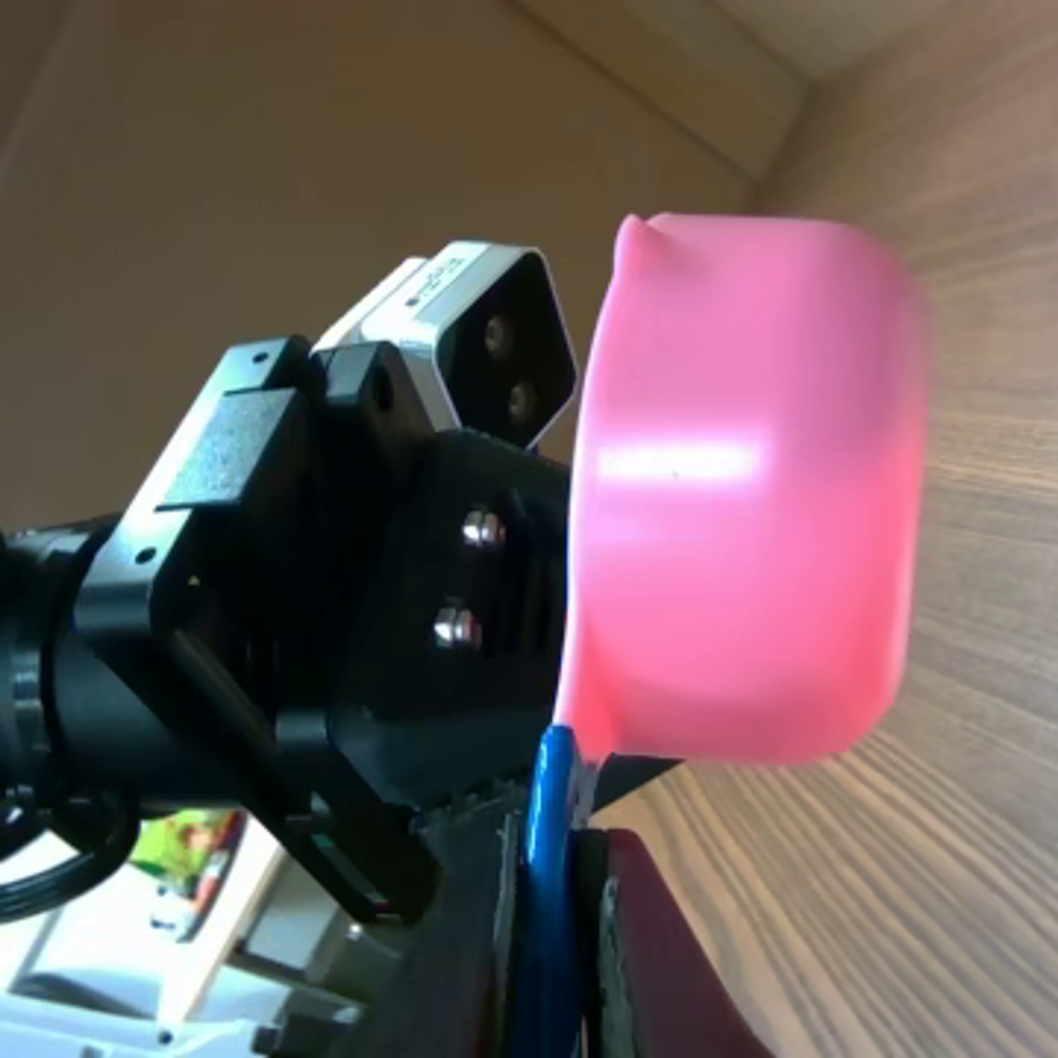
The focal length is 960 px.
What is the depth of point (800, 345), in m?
0.102
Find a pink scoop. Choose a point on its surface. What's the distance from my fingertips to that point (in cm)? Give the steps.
Where the fingertips would meet: pixel (552, 877), depth ≈ 9.5 cm
Pink scoop: pixel (756, 386), depth ≈ 10.1 cm
Ahead = object depth - fingertip depth = 10.1 - 9.5 = 0.6 cm
Right of the fingertips ≈ 2.2 cm
Down from the fingertips ≈ -5.0 cm
Straight-line distance = sqrt(ahead^2 + right^2 + down^2) = sqrt(0.6^2 + 2.2^2 + (-5.0)^2) = 5.5 cm
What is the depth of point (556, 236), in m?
0.888
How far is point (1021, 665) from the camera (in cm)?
36.6
